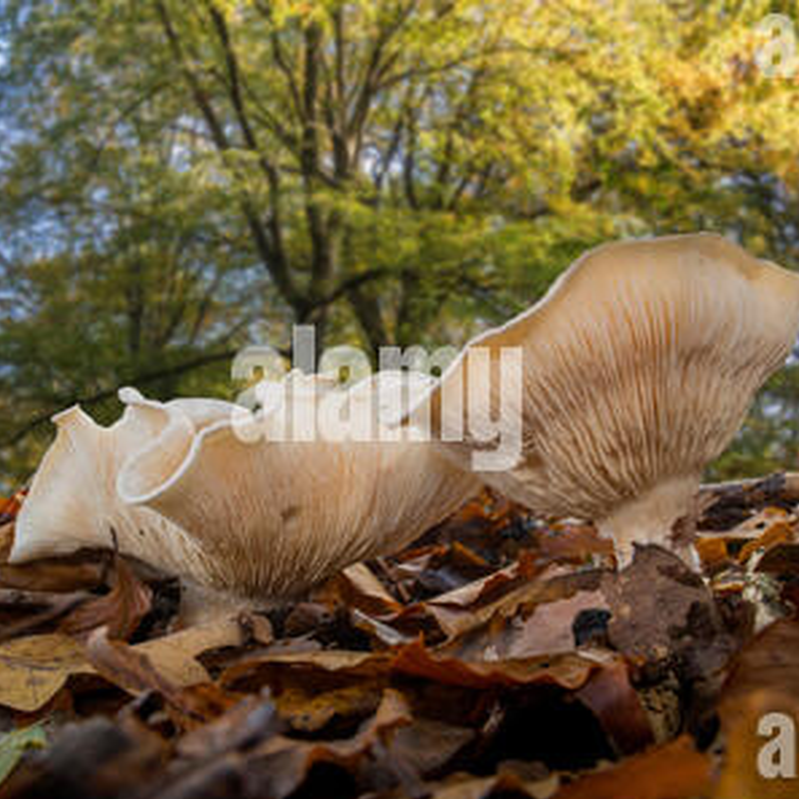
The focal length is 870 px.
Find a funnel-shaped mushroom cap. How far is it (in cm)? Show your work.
Pixel: (622, 380)
Edge pixels: (472, 466), (794, 273)
Size in the image = √((794 − 472)² + (466 − 273)²) = 375 px
Physical size ≈ 10.4 cm
Distance = focal length × physical size / size in the image = 870 × 10.4 / 375 = 24.1 cm
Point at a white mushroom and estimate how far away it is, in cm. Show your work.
Pixel: (243, 490)
Edge pixels: (22, 507), (469, 474)
Size in the image = √((469 − 22)² + (507 − 474)²) = 448 px
Physical size ≈ 13.7 cm
Distance = focal length × physical size / size in the image = 870 × 13.7 / 448 = 26.6 cm
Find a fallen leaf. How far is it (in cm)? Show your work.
Pixel: (493, 671)
Edge pixels: (391, 663), (595, 671)
Size in the image = √((595 − 391)² + (671 − 663)²) = 204 px
Physical size ≈ 4.7 cm
Distance = focal length × physical size / size in the image = 870 × 4.7 / 204 = 20.0 cm
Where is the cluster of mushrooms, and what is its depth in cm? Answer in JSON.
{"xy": [359, 501], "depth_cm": 27.3}
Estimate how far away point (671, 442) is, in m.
0.255
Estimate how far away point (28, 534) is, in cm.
29.4
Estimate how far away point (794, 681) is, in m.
0.180
